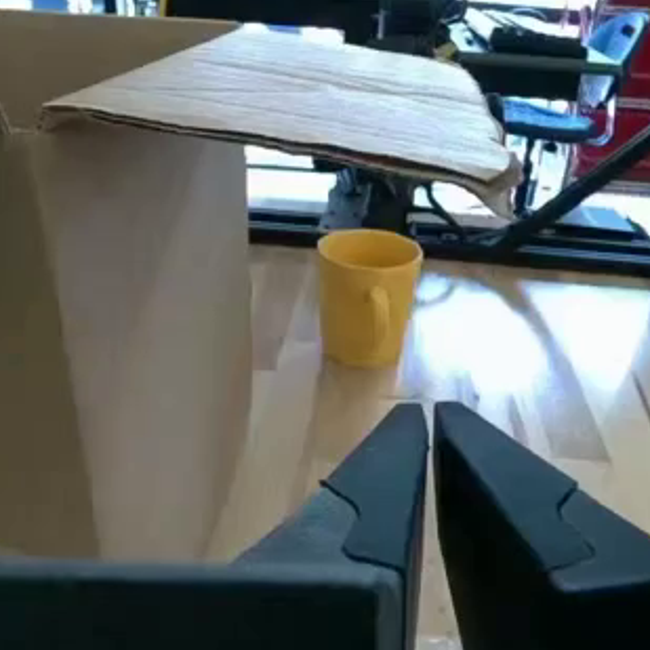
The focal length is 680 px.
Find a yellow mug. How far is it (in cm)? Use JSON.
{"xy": [364, 308], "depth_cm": 53.9}
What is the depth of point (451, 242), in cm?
78.1
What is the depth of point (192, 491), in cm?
35.7
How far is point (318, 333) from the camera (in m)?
0.606
